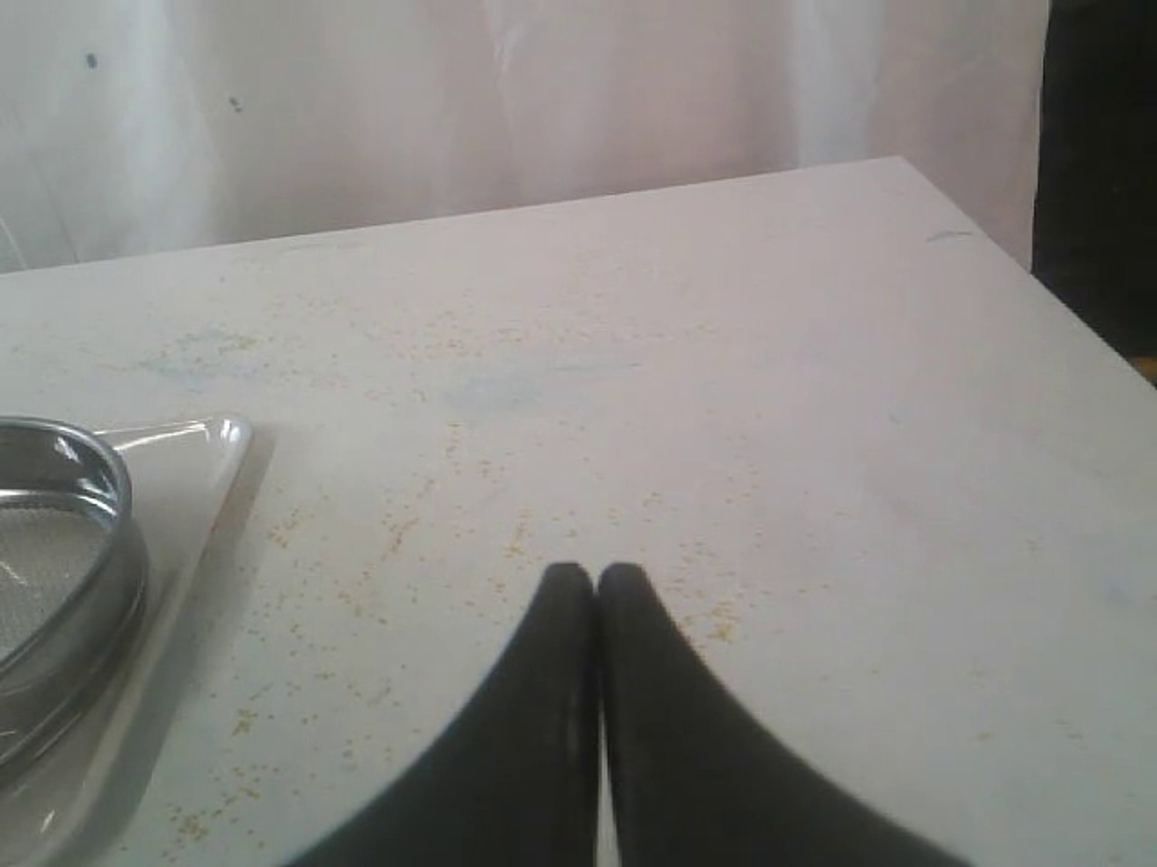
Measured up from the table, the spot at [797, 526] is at 0 cm.
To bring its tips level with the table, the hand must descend 16 cm.
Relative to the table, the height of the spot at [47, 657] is 5 cm.
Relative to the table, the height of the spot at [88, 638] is 4 cm.
